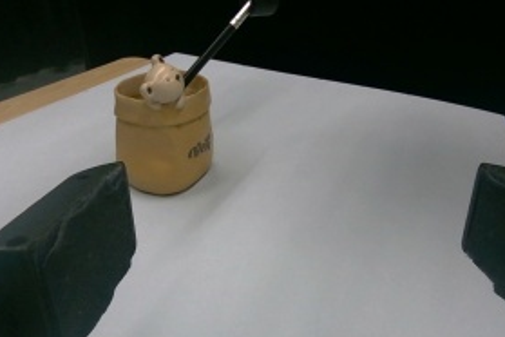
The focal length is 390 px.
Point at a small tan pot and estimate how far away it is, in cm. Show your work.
Location: (165, 134)
Edges: (115, 136), (211, 132)
Span in pixels = √((211 − 115)² + (136 − 132)²) = 96 px
True span ≈ 7.5 cm
Distance = focal length × true span / span in pixels = 390 × 7.5 / 96 = 30.5 cm
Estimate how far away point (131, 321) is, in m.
0.22
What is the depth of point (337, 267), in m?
0.27
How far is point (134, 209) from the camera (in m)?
0.30
